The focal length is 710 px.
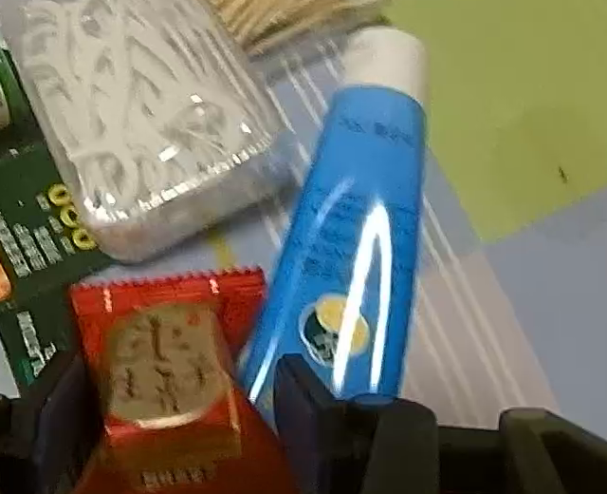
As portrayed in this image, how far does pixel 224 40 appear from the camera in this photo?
0.601 feet

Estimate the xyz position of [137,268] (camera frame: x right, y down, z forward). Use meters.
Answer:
(-0.046, 0.006, 0.193)

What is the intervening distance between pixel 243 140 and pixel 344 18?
0.253 feet

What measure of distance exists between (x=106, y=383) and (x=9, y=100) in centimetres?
9.5

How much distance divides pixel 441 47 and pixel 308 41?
0.164ft

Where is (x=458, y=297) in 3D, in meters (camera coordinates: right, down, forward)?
(0.047, 0.015, 0.208)

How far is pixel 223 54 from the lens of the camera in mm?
181

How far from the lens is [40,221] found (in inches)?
7.45

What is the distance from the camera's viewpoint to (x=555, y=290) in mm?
215

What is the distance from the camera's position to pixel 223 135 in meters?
0.175

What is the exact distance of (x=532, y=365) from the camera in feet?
0.670

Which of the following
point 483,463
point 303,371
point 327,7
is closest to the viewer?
point 483,463

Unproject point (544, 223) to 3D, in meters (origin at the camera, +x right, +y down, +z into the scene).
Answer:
(0.080, -0.007, 0.223)

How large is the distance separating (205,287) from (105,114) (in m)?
0.053

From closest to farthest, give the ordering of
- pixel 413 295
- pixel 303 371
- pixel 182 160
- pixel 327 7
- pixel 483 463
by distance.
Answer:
pixel 483 463
pixel 303 371
pixel 182 160
pixel 413 295
pixel 327 7

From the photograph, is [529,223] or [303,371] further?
[529,223]

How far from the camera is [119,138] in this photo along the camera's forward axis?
0.173 m

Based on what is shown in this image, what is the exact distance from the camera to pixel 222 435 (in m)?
0.134

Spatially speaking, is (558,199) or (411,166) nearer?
(411,166)

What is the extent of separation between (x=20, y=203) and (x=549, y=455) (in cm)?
15.7

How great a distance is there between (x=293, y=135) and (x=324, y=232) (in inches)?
1.74

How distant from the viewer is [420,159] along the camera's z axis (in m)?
0.200

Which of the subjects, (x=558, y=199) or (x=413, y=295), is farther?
(x=558, y=199)
